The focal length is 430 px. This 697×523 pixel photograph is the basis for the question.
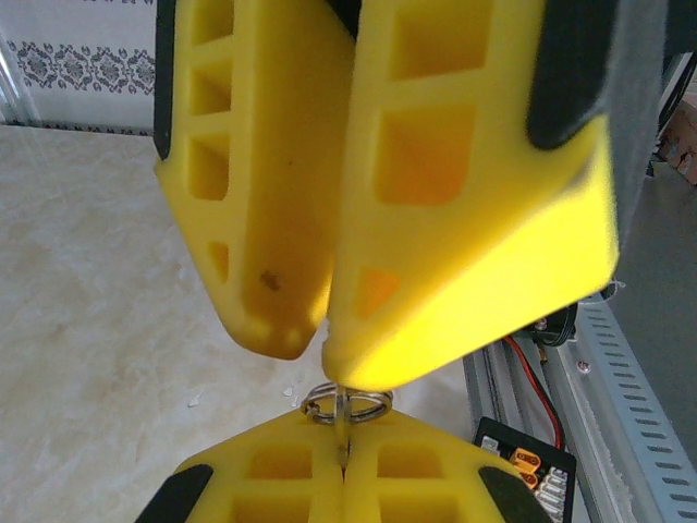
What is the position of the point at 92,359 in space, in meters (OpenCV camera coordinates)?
(-0.210, 0.079, 0.357)

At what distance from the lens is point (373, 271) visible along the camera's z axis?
0.05 meters

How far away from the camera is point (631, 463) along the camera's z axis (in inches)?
12.06

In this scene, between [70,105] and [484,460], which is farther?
[70,105]

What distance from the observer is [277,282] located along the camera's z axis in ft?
0.21

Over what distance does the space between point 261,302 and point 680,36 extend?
0.09 meters

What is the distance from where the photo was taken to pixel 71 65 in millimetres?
686

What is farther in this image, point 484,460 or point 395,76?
point 484,460

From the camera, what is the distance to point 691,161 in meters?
0.62

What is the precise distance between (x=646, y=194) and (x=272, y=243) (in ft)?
2.29

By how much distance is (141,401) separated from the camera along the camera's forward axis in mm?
330

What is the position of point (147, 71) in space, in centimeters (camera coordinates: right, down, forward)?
(-31.0, -31.0, 68.0)

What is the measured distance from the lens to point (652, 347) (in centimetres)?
39.2

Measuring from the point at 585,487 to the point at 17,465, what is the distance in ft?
1.28

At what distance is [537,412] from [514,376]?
0.114 feet

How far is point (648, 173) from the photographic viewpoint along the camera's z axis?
2.100 ft

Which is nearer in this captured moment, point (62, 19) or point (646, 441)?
point (646, 441)
